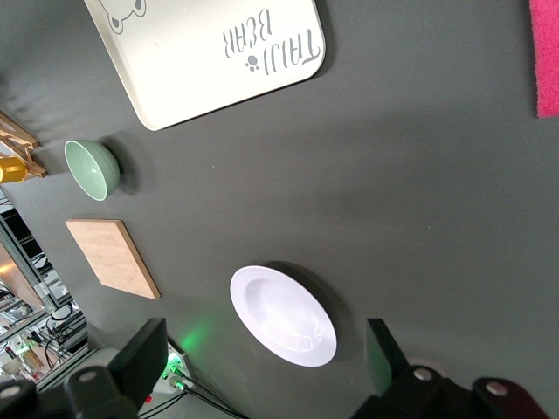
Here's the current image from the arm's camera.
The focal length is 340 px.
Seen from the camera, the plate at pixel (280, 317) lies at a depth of 63.0 cm.
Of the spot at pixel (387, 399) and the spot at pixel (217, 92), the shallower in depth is the spot at pixel (387, 399).
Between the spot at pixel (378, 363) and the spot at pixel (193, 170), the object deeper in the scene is the spot at pixel (193, 170).
